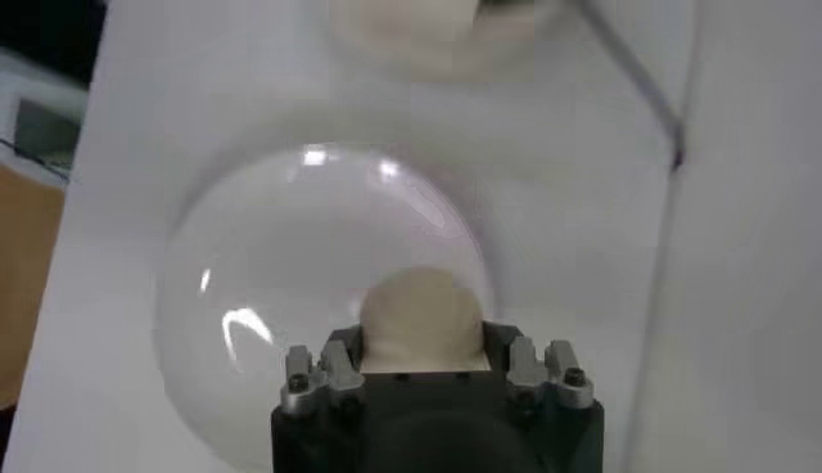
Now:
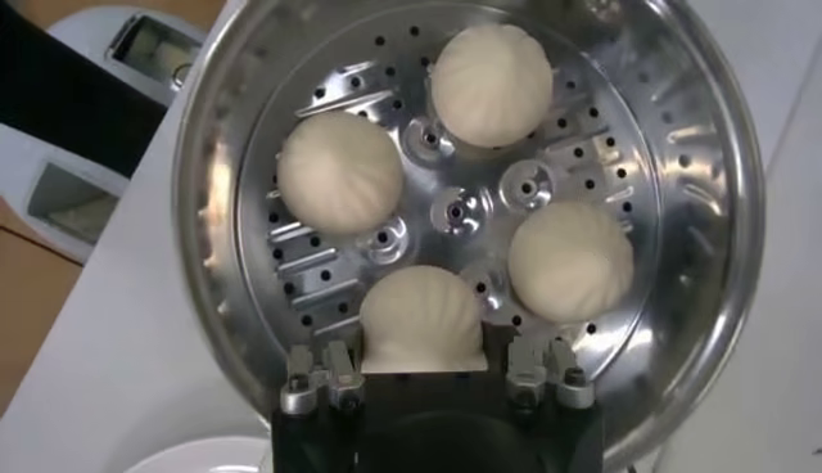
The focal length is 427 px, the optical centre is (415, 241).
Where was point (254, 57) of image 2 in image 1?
out of view
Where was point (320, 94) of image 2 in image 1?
out of view
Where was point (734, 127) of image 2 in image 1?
out of view
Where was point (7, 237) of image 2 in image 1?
out of view
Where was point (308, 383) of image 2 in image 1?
on the gripper
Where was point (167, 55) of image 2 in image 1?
out of view
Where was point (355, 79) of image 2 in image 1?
out of view
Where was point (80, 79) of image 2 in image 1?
out of view
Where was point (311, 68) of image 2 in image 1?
out of view
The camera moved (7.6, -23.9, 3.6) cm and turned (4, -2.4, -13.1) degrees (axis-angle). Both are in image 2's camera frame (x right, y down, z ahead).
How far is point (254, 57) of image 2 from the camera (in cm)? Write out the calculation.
Same point in image 1: out of view, so can't triangulate
Estimated depth ≈ 22.5 cm
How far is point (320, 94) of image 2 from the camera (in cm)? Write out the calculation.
Same point in image 1: out of view, so can't triangulate
Estimated depth ≈ 28.2 cm
